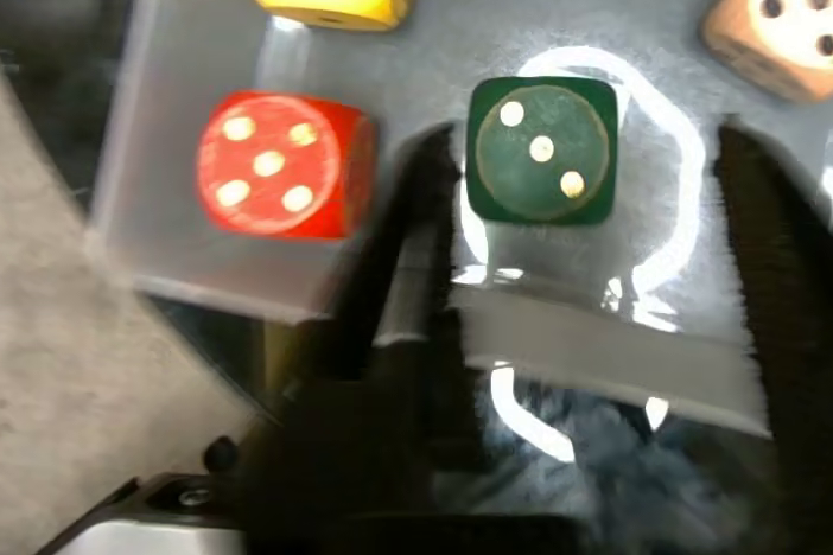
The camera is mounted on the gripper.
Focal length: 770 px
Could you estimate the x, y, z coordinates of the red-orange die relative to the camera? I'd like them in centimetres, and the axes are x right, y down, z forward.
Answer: (-8.1, -1.0, 27.8)
